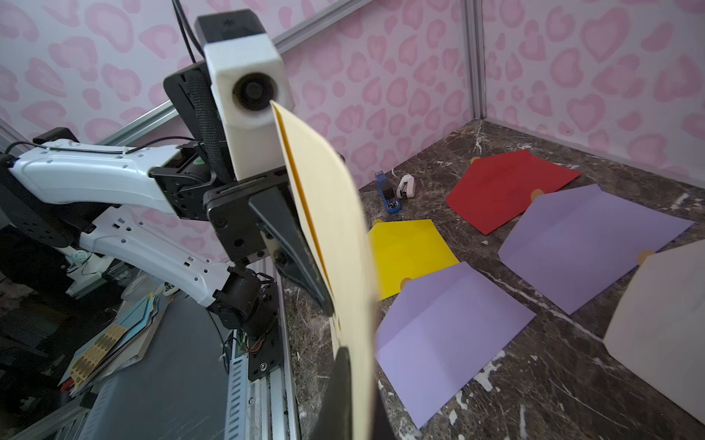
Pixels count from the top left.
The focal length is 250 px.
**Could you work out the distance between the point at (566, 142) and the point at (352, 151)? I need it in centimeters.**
around 51.9 centimeters

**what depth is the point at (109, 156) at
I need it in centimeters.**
around 26.7 centimeters

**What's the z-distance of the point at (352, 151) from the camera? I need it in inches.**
around 29.2 inches

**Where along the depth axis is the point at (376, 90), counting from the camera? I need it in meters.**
around 0.674 meters

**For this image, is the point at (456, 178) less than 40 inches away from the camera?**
yes

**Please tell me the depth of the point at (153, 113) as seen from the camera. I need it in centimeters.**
around 52.8 centimeters

